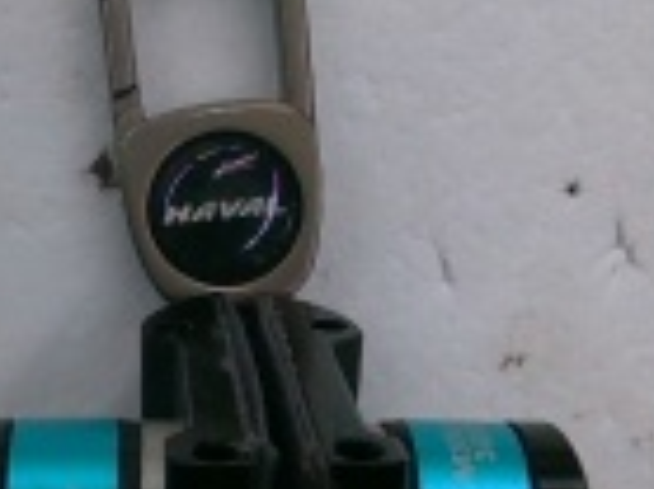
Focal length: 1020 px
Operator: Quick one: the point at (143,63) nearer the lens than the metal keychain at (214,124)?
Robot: no
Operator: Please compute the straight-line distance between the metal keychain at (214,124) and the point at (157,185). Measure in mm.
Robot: roughly 7 mm
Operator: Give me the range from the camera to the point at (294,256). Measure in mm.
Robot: roughly 92 mm
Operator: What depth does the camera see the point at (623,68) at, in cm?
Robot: roughly 12.3 cm
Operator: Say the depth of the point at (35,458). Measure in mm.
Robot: roughly 75 mm
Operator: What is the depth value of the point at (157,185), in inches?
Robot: roughly 3.5 in
